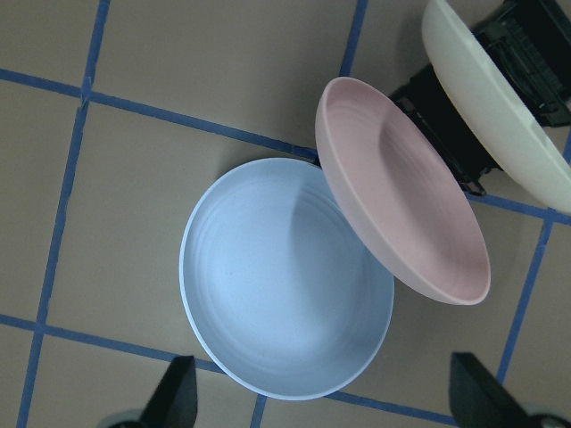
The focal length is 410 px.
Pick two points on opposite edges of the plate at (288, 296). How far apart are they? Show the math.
True span ≈ 19.9 cm
Opposite edges: (212, 184), (346, 384)
Apparent span = √((346 − 212)² + (384 − 184)²) = 241 px
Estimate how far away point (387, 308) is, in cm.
37.8
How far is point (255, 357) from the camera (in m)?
0.352
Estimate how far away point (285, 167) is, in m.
0.370
